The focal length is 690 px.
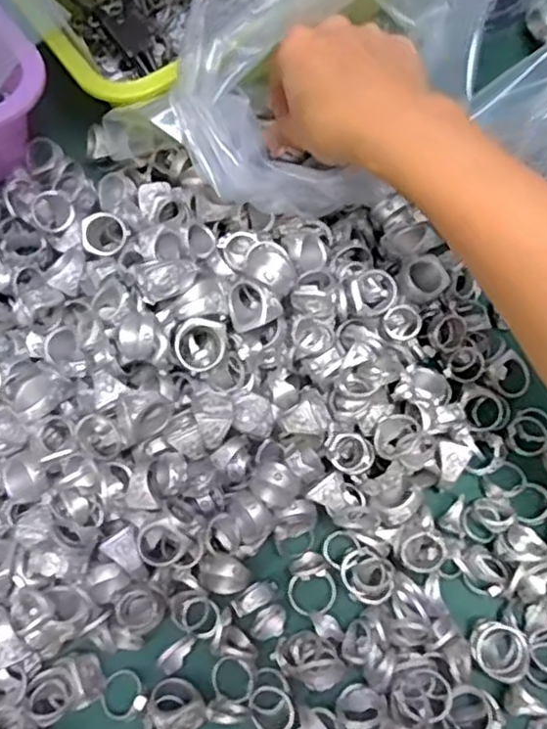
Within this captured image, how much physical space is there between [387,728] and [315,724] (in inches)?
1.35

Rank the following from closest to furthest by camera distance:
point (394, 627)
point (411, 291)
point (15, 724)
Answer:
1. point (15, 724)
2. point (394, 627)
3. point (411, 291)

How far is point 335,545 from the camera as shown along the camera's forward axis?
0.373 m

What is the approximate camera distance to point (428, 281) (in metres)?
0.397

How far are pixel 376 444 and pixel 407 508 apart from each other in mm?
36

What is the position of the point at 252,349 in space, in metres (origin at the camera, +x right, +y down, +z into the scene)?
(-0.011, -0.007, 0.349)

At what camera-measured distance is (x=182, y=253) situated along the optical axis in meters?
0.411

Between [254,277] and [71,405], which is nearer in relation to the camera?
[254,277]

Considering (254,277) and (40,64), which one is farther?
(40,64)

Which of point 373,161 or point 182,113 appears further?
point 182,113

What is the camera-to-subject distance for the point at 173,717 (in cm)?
32.6

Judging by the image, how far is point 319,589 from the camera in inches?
14.33

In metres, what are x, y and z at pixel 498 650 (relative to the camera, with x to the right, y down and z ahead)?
(0.112, 0.143, 0.352)

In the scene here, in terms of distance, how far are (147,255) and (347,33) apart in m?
0.156

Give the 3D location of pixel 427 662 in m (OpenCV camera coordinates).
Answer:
(0.074, 0.145, 0.340)

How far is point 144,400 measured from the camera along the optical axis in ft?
1.104

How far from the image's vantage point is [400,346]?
1.249 feet

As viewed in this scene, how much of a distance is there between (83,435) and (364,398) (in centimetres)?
14.7

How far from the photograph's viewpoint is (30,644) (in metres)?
0.317

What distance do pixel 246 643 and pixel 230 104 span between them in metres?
0.278

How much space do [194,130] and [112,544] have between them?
8.52 inches

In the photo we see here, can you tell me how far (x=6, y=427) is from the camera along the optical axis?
1.174 ft

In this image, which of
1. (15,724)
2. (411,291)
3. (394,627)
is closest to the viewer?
(15,724)
